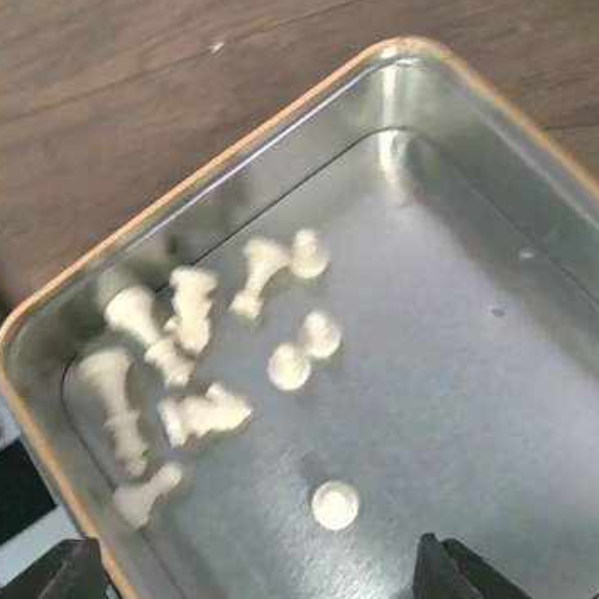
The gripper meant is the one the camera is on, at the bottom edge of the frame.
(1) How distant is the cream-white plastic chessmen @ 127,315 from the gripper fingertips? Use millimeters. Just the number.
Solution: 164
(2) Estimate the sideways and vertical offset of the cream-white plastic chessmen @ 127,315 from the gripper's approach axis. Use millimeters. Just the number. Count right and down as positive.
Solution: [-48, 24]
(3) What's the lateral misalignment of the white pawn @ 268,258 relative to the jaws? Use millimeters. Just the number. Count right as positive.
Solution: 4
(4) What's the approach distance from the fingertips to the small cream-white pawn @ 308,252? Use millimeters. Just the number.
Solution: 163
